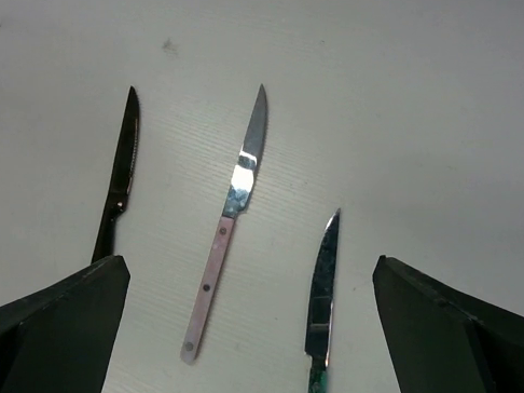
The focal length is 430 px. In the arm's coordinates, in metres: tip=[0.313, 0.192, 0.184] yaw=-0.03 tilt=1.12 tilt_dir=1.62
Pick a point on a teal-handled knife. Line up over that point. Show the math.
Teal-handled knife: pixel (320, 316)
Where the gripper would land: (288, 294)
Offset right in the image ≈ 0.023 m
Offset up in the image ≈ -0.016 m
Image right, in the arm's axes = (cos(yaw), sin(yaw)) = (cos(-0.03), sin(-0.03)) = (1.000, -0.030)
Image up, in the arm's axes = (-sin(yaw), cos(yaw)) = (0.030, 1.000)
Move = offset right × image right + offset up × image up = 0.023 × (1.000, -0.030) + (-0.016) × (0.030, 1.000) = (0.023, -0.017) m
Target = tip + move = (0.313, 0.192) + (0.023, -0.017) = (0.336, 0.175) m
Distance to move = √(0.023² + (-0.017)²) = 0.029 m
Lined up before the move (within 0.02 m)? 0.029 ≥ 0.02, so no
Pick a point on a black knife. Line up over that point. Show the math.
Black knife: pixel (119, 181)
Where the gripper would land: (288, 294)
Offset right in the image ≈ -0.144 m
Offset up in the image ≈ 0.096 m
Image right, in the arm's axes = (cos(yaw), sin(yaw)) = (cos(-0.03), sin(-0.03)) = (1.000, -0.030)
Image up, in the arm's axes = (-sin(yaw), cos(yaw)) = (0.030, 1.000)
Move = offset right × image right + offset up × image up = -0.144 × (1.000, -0.030) + 0.096 × (0.030, 1.000) = (-0.141, 0.100) m
Target = tip + move = (0.313, 0.192) + (-0.141, 0.100) = (0.172, 0.292) m
Distance to move = √((-0.141)² + 0.100²) = 0.173 m
Lined up before the move (within 0.02 m)? 0.173 ≥ 0.02, so no
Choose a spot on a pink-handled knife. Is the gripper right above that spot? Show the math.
Pink-handled knife: pixel (230, 219)
Where the gripper would land: (288, 294)
Offset right in the image ≈ -0.045 m
Offset up in the image ≈ 0.059 m
Image right, in the arm's axes = (cos(yaw), sin(yaw)) = (cos(-0.03), sin(-0.03)) = (1.000, -0.030)
Image up, in the arm's axes = (-sin(yaw), cos(yaw)) = (0.030, 1.000)
Move = offset right × image right + offset up × image up = -0.045 × (1.000, -0.030) + 0.059 × (0.030, 1.000) = (-0.043, 0.060) m
Target = tip + move = (0.313, 0.192) + (-0.043, 0.060) = (0.270, 0.252) m
Distance to move = √((-0.043)² + 0.060²) = 0.074 m
Lined up (within 0.02 m)? 0.074 ≥ 0.02, so no
